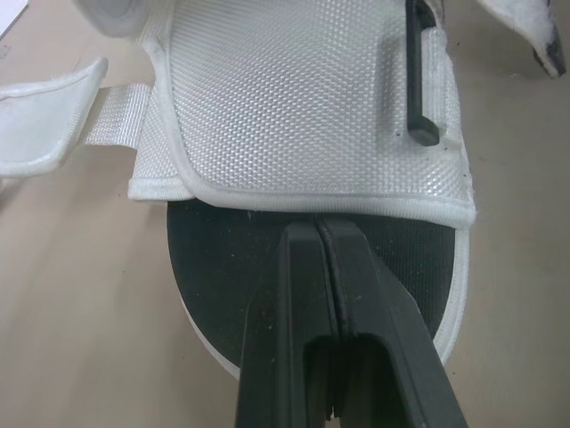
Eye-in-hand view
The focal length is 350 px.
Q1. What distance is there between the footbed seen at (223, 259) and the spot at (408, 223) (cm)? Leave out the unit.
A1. 5.6

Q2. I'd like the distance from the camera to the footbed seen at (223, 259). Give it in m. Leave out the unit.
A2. 0.108

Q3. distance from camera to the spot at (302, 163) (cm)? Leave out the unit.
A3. 9.6

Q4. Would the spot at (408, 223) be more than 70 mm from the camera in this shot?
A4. yes

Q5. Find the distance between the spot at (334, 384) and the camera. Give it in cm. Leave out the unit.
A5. 6.3

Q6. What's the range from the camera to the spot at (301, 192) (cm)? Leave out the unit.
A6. 9.4

